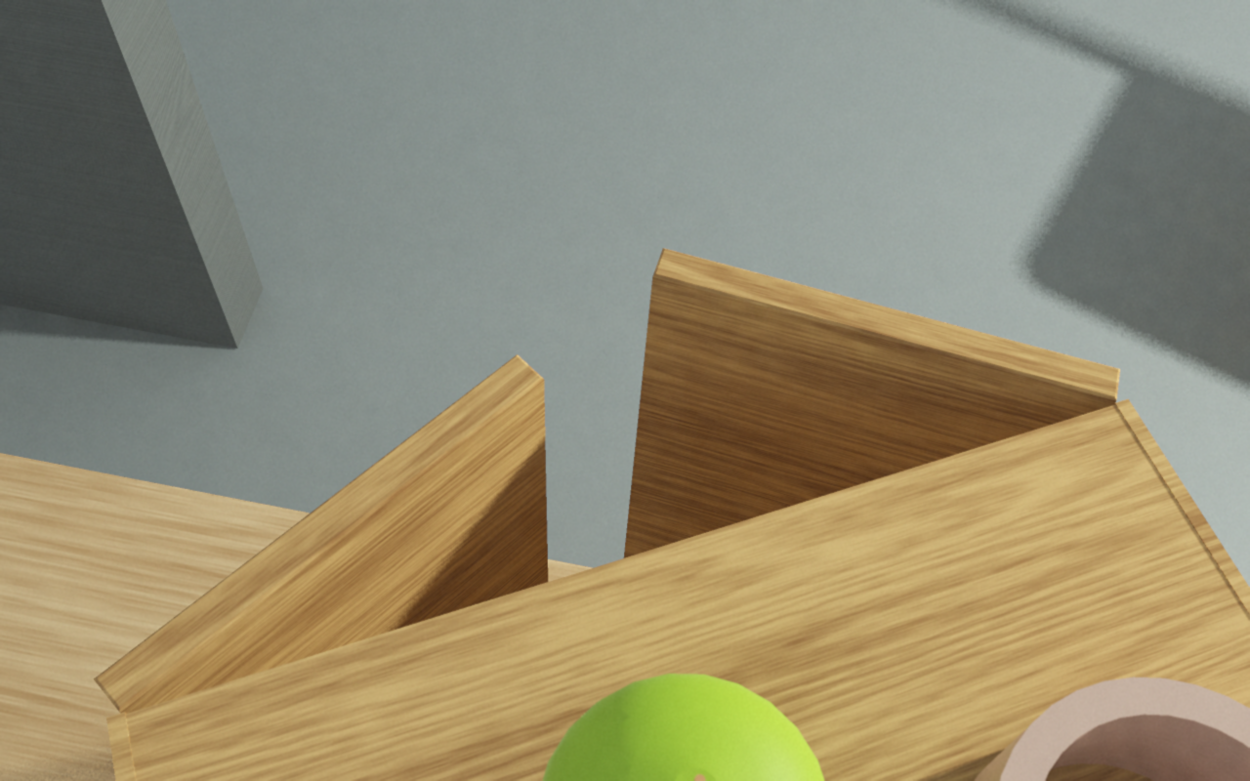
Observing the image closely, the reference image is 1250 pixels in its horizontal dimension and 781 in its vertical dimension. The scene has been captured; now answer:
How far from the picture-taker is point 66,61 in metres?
1.347

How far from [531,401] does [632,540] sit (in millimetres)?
228

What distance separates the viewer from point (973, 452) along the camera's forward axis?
0.435 m

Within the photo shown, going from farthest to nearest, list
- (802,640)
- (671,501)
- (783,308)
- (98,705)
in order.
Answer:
(98,705) → (671,501) → (783,308) → (802,640)

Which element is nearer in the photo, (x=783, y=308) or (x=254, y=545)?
(x=783, y=308)

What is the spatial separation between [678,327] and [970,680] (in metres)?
0.172

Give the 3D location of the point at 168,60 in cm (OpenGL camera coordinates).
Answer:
(-50.7, 36.7, -142.5)

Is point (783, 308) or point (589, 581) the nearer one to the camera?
point (589, 581)

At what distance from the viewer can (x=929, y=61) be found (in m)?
2.153

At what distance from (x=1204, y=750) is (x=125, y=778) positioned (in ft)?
0.989

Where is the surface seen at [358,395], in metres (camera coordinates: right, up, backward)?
(-0.367, -0.007, -1.767)

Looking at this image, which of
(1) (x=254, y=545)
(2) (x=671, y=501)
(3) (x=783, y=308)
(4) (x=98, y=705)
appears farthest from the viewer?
(1) (x=254, y=545)

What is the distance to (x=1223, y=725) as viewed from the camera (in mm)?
339

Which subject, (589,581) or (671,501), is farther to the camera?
(671,501)

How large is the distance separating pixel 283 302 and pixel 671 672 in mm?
1552

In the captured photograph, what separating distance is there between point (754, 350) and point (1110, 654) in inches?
6.57

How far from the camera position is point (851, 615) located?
40.2 centimetres

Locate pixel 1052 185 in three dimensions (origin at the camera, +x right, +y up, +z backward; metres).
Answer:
(0.673, 0.322, -2.020)

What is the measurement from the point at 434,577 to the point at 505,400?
0.091 meters

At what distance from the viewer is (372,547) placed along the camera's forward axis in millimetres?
431

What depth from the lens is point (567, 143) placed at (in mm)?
2022

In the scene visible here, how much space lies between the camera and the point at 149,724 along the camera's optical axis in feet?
1.230

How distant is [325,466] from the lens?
170.8 centimetres
